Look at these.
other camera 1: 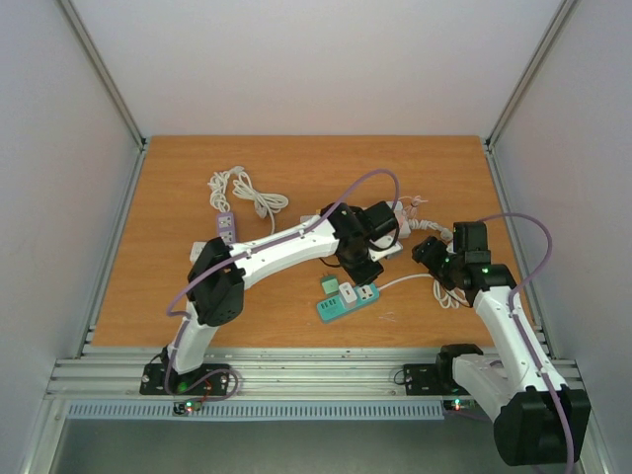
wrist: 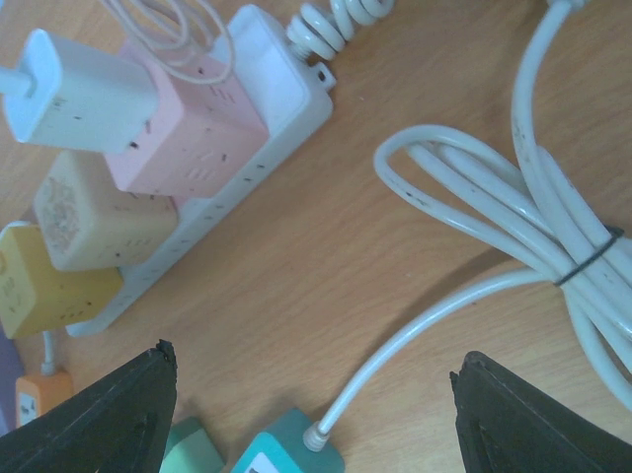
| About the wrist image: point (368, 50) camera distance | 8.4 inches. |
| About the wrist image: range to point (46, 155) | 16.1 inches. |
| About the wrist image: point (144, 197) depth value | 9.4 inches. |
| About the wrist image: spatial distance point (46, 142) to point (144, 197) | 3.3 inches. |
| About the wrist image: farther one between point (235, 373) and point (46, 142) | Point (235, 373). |
